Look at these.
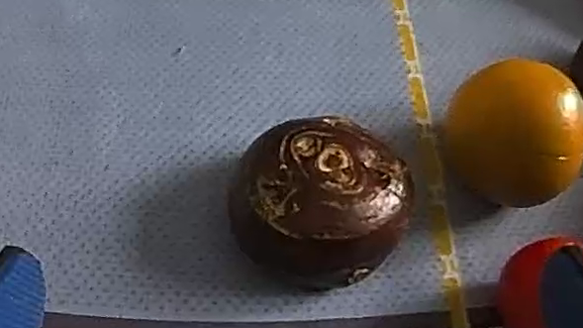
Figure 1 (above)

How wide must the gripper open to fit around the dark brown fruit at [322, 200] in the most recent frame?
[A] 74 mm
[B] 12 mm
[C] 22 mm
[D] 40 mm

D

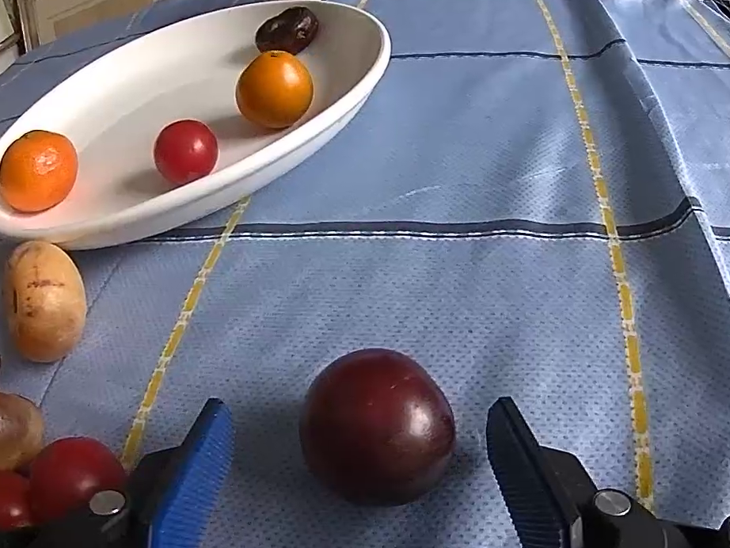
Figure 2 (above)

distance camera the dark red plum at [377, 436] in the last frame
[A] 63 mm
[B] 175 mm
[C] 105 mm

C

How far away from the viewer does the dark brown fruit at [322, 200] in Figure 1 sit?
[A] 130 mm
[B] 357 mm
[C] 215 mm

A

